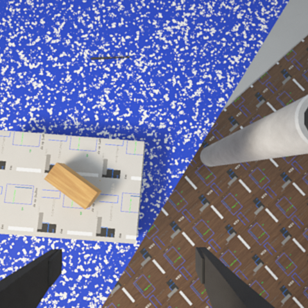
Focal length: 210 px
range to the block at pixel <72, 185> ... 26.8 cm
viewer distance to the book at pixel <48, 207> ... 28.8 cm
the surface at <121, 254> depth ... 31.1 cm
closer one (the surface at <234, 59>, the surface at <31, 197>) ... The surface at <31, 197>
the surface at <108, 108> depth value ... 33.1 cm
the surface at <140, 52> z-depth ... 34.0 cm
